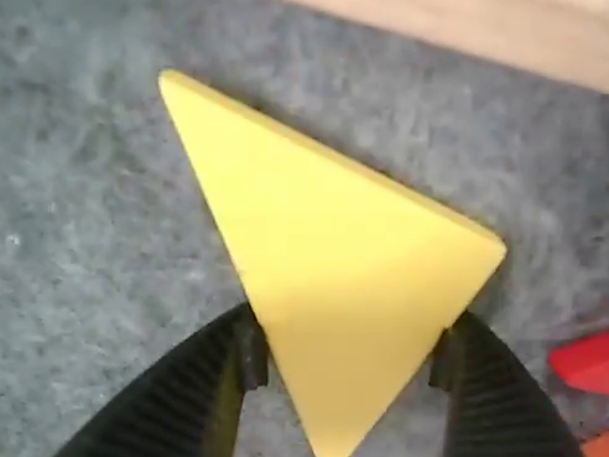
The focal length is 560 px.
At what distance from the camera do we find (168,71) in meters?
0.102

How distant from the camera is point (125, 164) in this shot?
0.110 metres

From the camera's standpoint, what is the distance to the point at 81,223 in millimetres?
115

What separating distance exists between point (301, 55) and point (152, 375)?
64mm

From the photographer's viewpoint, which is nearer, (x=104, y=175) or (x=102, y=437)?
(x=102, y=437)

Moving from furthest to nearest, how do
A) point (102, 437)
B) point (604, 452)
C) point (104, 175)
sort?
point (604, 452) → point (104, 175) → point (102, 437)

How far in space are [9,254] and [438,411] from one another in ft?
0.343

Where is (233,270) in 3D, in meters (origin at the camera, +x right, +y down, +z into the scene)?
(-0.015, 0.009, 0.118)

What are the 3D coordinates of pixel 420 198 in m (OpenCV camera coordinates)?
(0.022, -0.006, 0.108)

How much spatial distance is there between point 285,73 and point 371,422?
8.1 cm

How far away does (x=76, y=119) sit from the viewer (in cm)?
10.7

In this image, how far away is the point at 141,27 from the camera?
0.326 feet

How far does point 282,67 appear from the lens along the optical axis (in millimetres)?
103

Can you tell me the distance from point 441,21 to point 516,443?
2.77 inches

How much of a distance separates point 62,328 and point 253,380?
1.75 inches

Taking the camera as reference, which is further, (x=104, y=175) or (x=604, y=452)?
(x=604, y=452)

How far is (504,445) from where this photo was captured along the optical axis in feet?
0.283

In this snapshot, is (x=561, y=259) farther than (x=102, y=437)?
Yes

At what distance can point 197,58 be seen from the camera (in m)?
0.102

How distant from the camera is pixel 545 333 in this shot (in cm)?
12.7

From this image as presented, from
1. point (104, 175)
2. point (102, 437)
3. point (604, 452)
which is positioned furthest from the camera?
point (604, 452)

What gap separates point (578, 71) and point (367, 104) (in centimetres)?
3.8

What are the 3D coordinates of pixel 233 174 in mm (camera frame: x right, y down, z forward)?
(-13, -10, 103)
